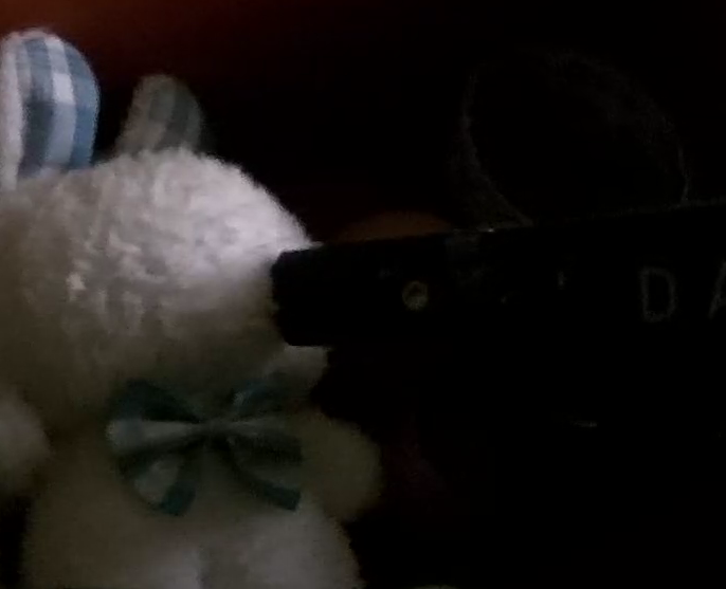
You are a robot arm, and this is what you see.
What depth does the camera see the spot at (169, 533) at? Round it. Tell me briefly.
I'd estimate 11 cm.
How much distance separates the camera from the plaid bow? Round it. Tell me briefly.
Estimated at 12 cm.
Distance of the spot at (37, 317) from the lens? Round it. Tell me briefly.
It's 12 cm away.
